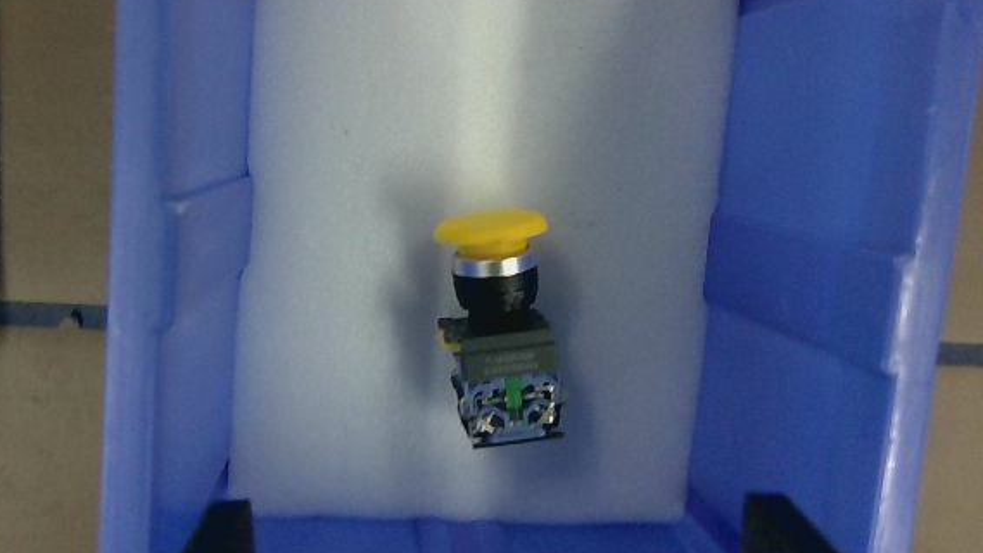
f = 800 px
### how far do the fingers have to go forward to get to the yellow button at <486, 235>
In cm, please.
10.8

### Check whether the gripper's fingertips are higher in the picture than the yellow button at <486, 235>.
no

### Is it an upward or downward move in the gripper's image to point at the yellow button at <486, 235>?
up

